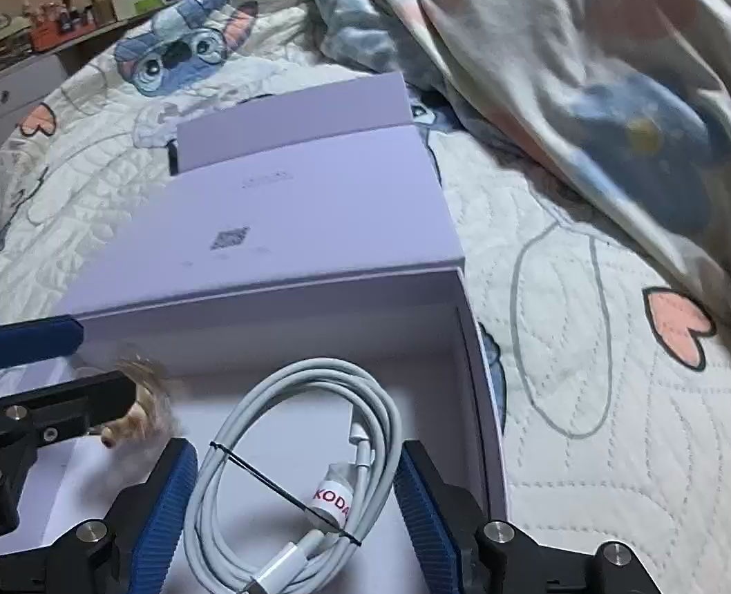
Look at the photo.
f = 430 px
Q: How far back from the lens is the spot at pixel column 358, row 539? Give it in centimetres. No need to be exact. Write numbers in words.
A: ten centimetres
Q: How distant is the spot at pixel column 458, row 533 from the spot at pixel column 358, row 539? Give it in centimetres. No need to be exact. Write numbers in words.
A: four centimetres
Q: I want to know how far the spot at pixel column 148, row 5 is from the camera. Give it in centimetres. No need to be exact. Write numbers in words.
A: one hundred nine centimetres
Q: Out of the spot at pixel column 388, row 570 and the spot at pixel column 458, row 533, which is closer in?
A: the spot at pixel column 458, row 533
Q: What's the distance between the spot at pixel column 388, row 570 and the spot at pixel column 68, row 48? Give it in centimetres. No need to be exact. Write numbers in words.
A: one hundred fifty-five centimetres
Q: How far off is the spot at pixel column 148, row 5 from the spot at pixel column 650, row 224? Give it in centimetres. No need to be exact. Write numbers in words.
A: one hundred fifty-eight centimetres
Q: How far back from the lens is the spot at pixel column 68, row 48? Give it in centimetres. No need to be exact. Write numbers in words.
A: ninety-five centimetres
